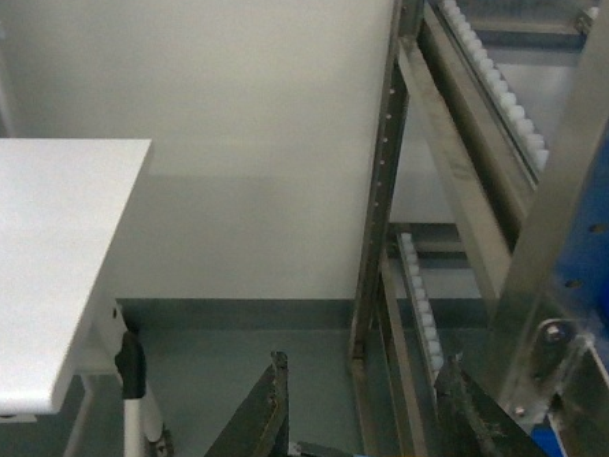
[request] How much farther into the scene does point (405, 355) lie than point (13, 396)? Tell me briefly.
[reply] Approximately 586 mm.
[request] So how far away from us is point (11, 130) in this picture? Tell me briefly.
[reply] The depth is 851 mm.
[request] Find the distance between point (439, 138) and the camera. Tell me briefly.
[reply] 698 mm, roughly.
[request] How far from point (405, 355) is point (439, 138)? Tell me briefly.
[reply] Best guess: 488 mm.
[request] Find the depth of point (160, 435). Tell me briefly.
[reply] That's 1137 mm.
